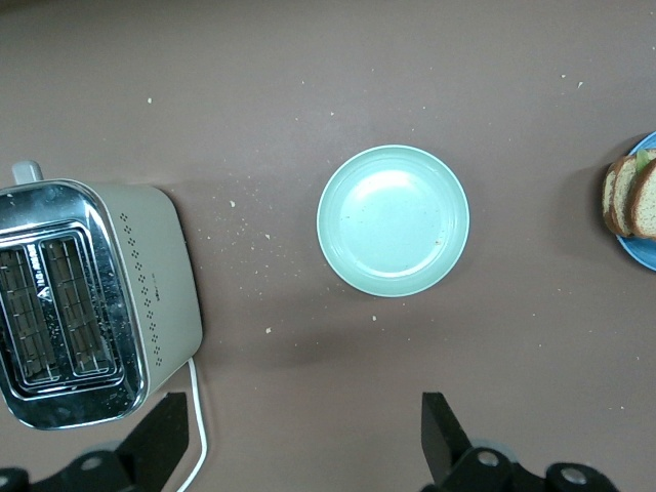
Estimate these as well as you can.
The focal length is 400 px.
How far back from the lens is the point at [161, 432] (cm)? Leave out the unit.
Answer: 12.7
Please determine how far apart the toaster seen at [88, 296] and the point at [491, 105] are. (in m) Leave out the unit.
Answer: 0.534
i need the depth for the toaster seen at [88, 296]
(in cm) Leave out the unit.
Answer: 40.4
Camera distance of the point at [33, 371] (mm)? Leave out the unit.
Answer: 397
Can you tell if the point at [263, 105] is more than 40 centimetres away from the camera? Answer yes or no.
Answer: yes
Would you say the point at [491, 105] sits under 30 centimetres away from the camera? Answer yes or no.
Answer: no
